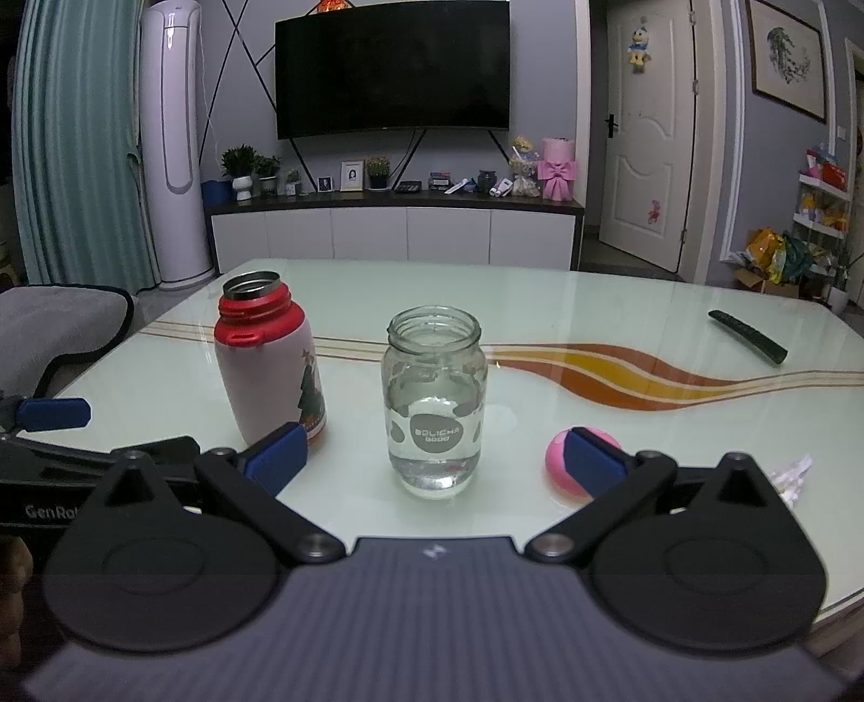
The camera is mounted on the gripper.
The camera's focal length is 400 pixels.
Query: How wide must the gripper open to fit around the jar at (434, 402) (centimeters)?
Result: Maybe 6.3 cm.
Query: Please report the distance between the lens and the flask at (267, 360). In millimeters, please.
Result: 253 mm.
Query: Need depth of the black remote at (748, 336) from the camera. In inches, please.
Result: That's 17.4 in.
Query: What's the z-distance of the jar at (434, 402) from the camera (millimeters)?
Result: It's roughly 230 mm from the lens.
